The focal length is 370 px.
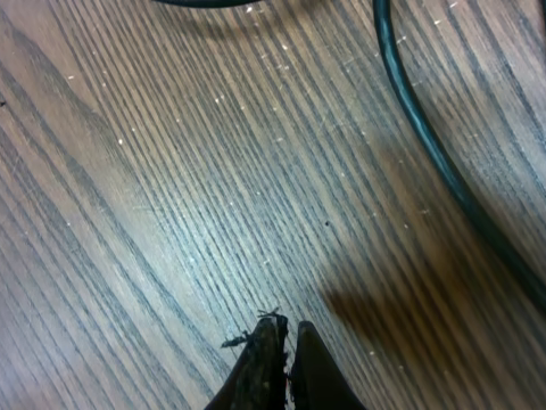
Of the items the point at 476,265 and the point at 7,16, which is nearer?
the point at 476,265

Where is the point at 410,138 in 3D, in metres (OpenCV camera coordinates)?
(0.039, -0.019, 0.102)

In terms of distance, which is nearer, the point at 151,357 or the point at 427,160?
the point at 427,160

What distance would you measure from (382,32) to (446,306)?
79 mm

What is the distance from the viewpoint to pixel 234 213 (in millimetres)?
123

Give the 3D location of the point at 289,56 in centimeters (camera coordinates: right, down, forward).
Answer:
(0.5, -4.5, 11.2)

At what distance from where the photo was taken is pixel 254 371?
66mm

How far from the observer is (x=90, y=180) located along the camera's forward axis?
0.471 ft

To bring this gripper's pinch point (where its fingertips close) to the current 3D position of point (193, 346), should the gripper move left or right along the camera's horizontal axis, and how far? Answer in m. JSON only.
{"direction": "left", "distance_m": 0.033}

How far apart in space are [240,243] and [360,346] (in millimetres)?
50

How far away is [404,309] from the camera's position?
0.106 meters

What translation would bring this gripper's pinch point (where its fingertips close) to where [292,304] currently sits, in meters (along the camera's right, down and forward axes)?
(0.001, -0.002, 0.024)

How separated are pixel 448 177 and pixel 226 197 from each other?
2.69 inches

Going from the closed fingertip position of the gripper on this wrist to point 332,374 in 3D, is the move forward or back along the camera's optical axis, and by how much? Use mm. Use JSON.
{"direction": "back", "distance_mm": 30}

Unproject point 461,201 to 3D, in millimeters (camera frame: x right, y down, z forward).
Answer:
(51, -1, 97)

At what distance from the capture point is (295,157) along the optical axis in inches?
4.49

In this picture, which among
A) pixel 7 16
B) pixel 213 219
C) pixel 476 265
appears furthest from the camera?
pixel 7 16

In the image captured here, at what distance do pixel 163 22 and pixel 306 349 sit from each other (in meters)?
0.114

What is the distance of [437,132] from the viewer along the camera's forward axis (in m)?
0.099

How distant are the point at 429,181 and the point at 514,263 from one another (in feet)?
0.100

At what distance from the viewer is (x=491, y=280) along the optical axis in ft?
0.319

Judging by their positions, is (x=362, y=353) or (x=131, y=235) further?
(x=131, y=235)

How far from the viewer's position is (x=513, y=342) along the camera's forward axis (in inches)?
3.80

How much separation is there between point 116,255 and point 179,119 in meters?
0.057

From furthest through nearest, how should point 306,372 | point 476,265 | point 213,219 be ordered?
point 213,219
point 476,265
point 306,372

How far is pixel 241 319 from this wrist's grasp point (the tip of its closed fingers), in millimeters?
35

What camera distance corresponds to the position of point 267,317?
12.2 centimetres
